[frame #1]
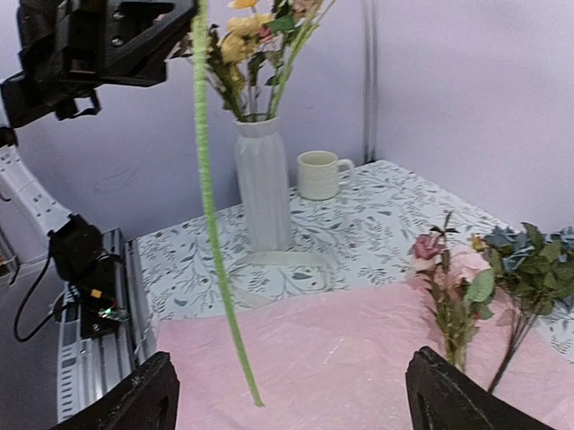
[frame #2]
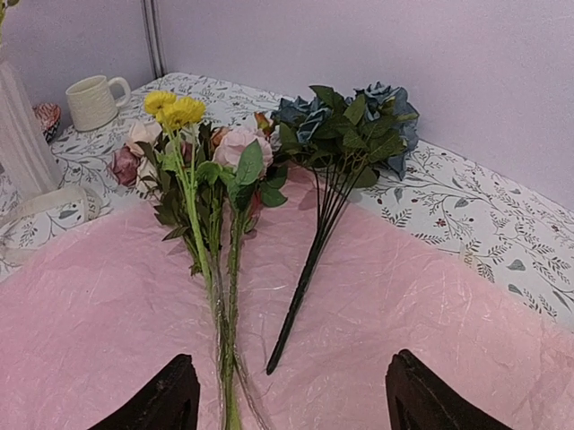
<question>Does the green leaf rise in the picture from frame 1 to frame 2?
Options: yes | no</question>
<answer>yes</answer>
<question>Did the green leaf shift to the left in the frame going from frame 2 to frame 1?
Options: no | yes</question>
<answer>no</answer>
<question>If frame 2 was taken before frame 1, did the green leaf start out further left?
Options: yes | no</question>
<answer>yes</answer>
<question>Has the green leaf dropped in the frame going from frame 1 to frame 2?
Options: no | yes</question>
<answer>no</answer>
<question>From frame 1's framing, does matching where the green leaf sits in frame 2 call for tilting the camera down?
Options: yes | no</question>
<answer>yes</answer>
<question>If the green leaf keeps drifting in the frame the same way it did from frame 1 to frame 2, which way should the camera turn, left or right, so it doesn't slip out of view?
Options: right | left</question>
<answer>left</answer>
